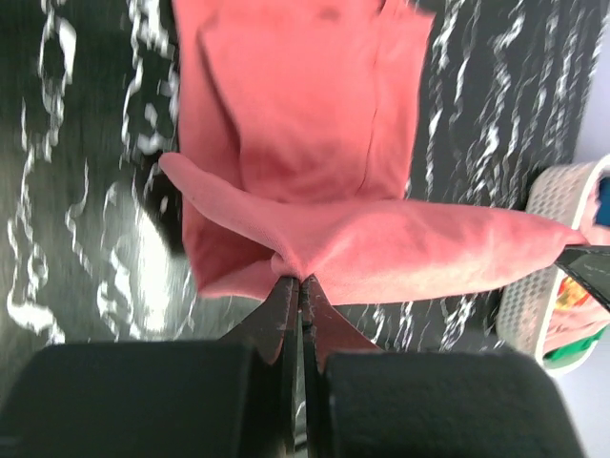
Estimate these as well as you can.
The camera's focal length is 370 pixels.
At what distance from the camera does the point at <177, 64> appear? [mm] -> Estimated at 279 millimeters.
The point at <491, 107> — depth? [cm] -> I'd say 49.4 centimeters.
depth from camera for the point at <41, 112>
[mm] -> About 242 millimeters from the camera.
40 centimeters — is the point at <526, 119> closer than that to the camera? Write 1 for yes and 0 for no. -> 0
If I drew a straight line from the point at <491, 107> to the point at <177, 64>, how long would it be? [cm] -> Around 40.9 centimeters.
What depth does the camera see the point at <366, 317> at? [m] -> Roughly 0.456 meters from the viewpoint.
